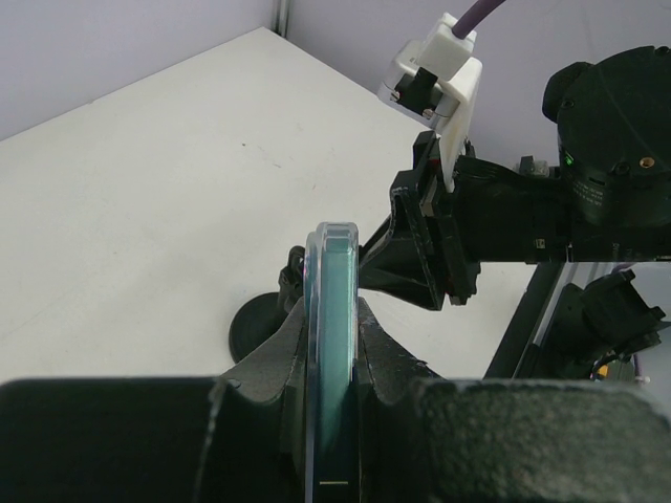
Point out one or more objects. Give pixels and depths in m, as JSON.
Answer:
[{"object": "phone", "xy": [331, 356], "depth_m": 0.092}]

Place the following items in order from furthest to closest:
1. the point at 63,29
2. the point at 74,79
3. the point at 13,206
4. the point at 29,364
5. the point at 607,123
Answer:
the point at 74,79
the point at 63,29
the point at 13,206
the point at 29,364
the point at 607,123

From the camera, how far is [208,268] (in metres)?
0.516

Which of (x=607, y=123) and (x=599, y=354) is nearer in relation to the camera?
(x=607, y=123)

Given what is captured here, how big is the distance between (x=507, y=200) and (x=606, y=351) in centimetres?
38.5

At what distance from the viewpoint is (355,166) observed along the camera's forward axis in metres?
0.676

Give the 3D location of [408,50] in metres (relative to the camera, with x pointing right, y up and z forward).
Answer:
(0.035, 0.103, 0.203)

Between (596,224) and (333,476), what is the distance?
195 mm

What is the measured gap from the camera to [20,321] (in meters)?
0.434

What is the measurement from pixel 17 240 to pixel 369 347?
55.0 cm

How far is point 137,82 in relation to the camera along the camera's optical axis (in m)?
0.677

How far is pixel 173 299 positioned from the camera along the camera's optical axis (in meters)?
0.484

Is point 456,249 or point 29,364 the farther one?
point 29,364

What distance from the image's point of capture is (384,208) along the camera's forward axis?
2.092ft

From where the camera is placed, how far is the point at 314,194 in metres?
0.623

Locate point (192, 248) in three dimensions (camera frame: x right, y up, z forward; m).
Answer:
(-0.187, 0.012, 0.527)

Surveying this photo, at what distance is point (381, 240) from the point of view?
29.5cm

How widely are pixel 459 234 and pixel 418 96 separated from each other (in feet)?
0.276
